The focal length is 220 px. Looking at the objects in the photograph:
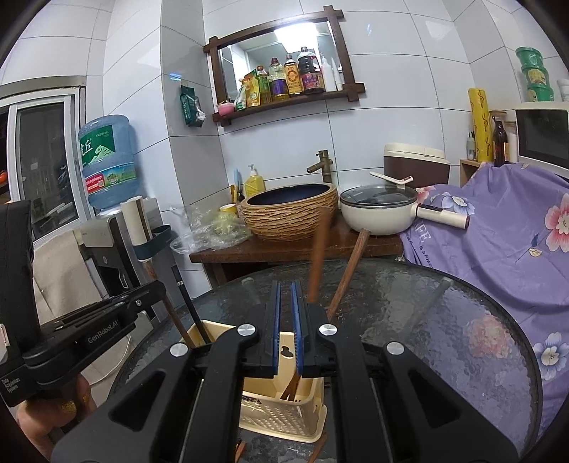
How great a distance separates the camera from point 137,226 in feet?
2.19

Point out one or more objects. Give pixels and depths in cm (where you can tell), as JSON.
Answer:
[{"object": "glass table", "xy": [443, 321]}, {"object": "blurred chopstick", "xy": [317, 256], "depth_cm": 14.7}]

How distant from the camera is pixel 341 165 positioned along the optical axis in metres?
1.02

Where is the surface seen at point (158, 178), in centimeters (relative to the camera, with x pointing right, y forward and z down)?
(-54.2, 81.6, -22.1)

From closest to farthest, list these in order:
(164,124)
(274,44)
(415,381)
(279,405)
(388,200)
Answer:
(415,381)
(279,405)
(388,200)
(164,124)
(274,44)

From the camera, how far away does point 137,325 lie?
80.3 cm

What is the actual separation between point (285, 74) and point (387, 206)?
2.500ft

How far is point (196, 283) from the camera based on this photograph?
979 mm

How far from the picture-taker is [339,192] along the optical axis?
106.4 cm

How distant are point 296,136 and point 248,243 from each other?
1.904 feet

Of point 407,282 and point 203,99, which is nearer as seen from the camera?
point 407,282

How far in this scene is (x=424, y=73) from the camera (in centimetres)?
72.1

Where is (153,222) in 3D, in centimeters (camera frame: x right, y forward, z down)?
(-58.0, 84.7, -3.1)

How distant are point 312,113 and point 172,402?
1116 mm

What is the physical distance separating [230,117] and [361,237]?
3.491 feet

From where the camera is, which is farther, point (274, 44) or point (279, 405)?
point (274, 44)

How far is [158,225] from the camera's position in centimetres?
87.3

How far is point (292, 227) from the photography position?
736 mm
